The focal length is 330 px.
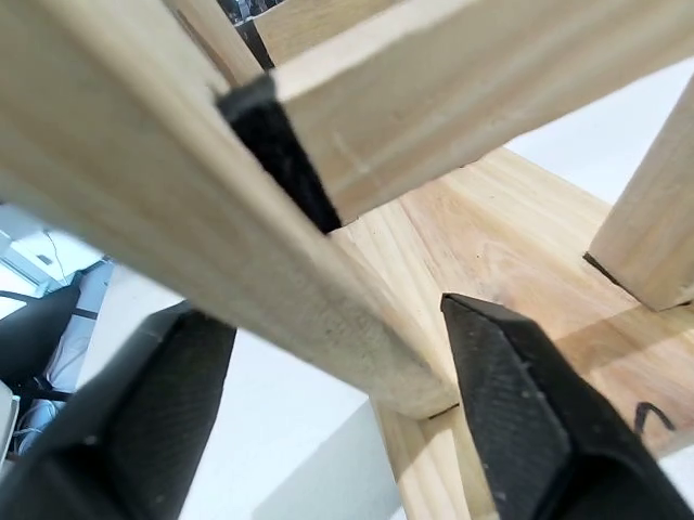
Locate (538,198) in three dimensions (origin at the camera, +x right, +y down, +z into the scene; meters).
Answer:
(0.103, -0.043, 0.177)

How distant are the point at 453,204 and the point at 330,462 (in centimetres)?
15.3

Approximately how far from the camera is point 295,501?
5.27 inches

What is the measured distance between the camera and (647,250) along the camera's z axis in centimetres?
11.6

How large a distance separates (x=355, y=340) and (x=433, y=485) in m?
0.072

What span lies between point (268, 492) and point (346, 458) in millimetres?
38

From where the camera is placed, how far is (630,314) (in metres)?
0.123

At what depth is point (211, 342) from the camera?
7.7 centimetres

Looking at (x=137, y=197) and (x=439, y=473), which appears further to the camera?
(x=439, y=473)

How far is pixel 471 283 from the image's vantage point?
155mm

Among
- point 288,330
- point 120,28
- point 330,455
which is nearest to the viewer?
point 120,28

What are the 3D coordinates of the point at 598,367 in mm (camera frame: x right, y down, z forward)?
(88, 31, 115)

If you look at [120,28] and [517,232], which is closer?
[120,28]

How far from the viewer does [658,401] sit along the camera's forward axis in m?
0.102

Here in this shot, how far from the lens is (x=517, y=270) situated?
15.1 cm

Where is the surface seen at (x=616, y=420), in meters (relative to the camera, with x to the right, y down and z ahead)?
(0.044, 0.023, 0.053)

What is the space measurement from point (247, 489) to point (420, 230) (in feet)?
0.515

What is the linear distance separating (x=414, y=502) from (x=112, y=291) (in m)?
0.338

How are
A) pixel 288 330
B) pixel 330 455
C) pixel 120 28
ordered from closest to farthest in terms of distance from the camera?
pixel 120 28 → pixel 288 330 → pixel 330 455

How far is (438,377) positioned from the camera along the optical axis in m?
0.105

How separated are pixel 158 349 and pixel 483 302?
7.2cm

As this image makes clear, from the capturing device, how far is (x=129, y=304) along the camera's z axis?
29.6 cm
